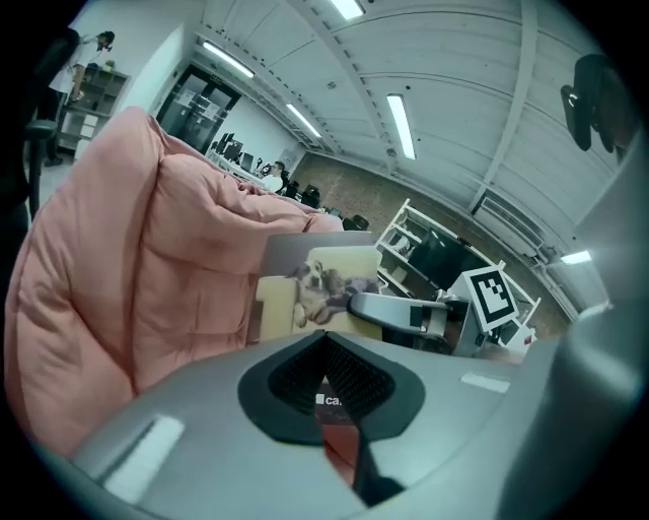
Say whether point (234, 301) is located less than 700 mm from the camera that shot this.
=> yes
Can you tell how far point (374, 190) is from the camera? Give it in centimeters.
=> About 371.9 cm from the camera.
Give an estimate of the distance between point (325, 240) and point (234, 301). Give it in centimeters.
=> They're about 26.8 cm apart.
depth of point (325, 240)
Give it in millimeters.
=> I'd say 205 mm.
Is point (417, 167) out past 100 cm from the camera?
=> yes
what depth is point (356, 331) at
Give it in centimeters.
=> Looks like 14.6 cm.
